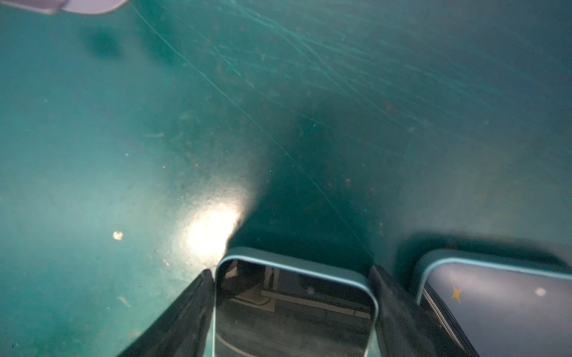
Checking: how far is the light-blue-edged phone @ [294, 311] from my camera right now?
[1] 4.3 centimeters [2] 8.9 centimeters
[2] 8.9 centimeters
side-to-side offset of the light-blue-edged phone @ [294, 311] from fingertips
I need it in cm.
0.4 centimeters right
